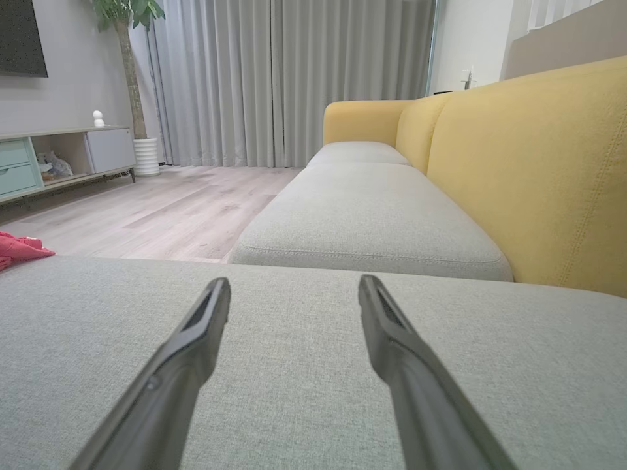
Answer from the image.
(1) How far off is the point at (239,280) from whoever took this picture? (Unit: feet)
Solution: 1.4 ft.
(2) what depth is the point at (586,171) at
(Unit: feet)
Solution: 1.7 ft.
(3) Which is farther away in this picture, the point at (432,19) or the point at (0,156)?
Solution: The point at (432,19).
